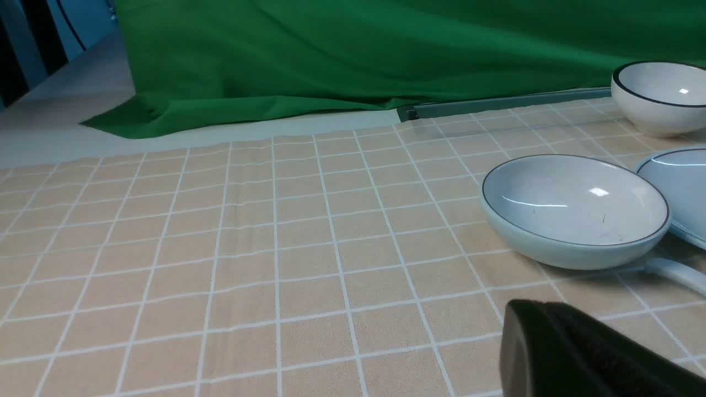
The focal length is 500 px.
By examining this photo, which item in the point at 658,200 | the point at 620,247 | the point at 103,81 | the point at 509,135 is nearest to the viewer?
the point at 620,247

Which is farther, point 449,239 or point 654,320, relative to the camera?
point 449,239

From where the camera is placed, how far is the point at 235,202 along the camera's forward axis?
0.471 m

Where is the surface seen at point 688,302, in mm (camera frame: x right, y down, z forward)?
(219, 64, 329)

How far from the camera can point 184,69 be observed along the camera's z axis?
0.622 metres

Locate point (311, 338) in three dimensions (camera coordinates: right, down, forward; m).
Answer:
(-0.028, 0.087, 0.323)

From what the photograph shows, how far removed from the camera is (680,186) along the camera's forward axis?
42.9 centimetres

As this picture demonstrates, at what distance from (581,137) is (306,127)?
1.020ft

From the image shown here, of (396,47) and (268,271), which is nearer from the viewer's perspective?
(268,271)

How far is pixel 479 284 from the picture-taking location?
35.7cm

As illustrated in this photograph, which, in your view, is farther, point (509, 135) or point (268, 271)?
point (509, 135)

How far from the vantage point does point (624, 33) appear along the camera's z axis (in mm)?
631

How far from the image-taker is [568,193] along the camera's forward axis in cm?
42.4

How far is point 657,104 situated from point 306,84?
0.389 m

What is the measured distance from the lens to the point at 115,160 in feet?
1.832

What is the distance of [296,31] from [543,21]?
30.3 centimetres

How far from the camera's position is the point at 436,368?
29.8 centimetres

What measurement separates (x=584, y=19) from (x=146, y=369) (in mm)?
614

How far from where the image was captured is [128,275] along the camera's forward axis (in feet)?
1.273

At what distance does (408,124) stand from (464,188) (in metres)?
0.157

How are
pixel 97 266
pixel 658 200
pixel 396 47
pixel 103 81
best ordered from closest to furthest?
pixel 658 200, pixel 97 266, pixel 396 47, pixel 103 81

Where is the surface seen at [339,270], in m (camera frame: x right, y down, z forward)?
(-0.012, 0.050, 0.378)

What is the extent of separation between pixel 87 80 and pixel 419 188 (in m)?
0.630
